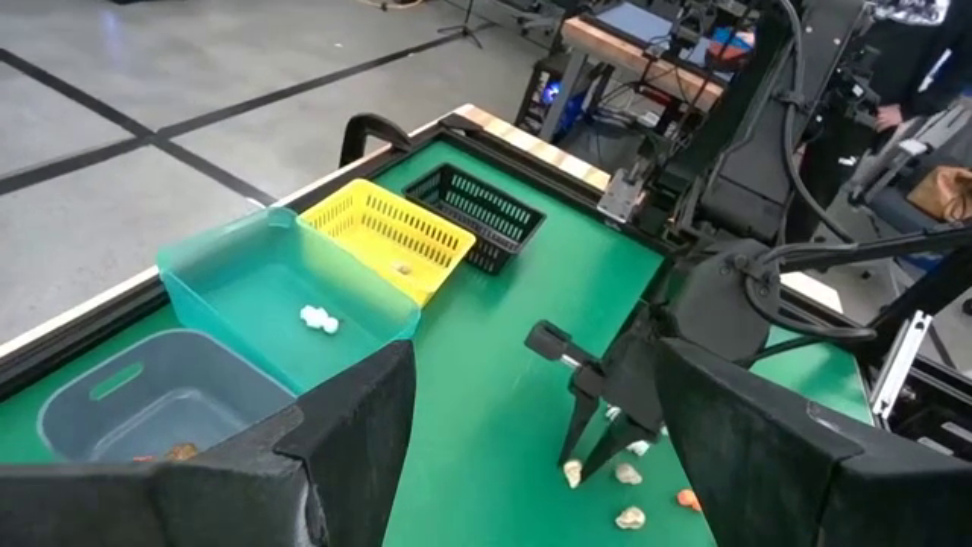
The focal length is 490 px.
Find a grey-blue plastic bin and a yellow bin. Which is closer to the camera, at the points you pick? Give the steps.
Grey-blue plastic bin: at (176, 392), depth: about 36.4 cm
Yellow bin: at (400, 237), depth: about 57.5 cm
Comparison: 36.4 < 57.5
Closer to the camera: grey-blue plastic bin
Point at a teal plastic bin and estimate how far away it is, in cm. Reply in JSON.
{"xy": [261, 268], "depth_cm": 48.8}
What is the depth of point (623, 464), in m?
0.469
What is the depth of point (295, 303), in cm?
47.8
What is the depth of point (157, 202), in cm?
156.6
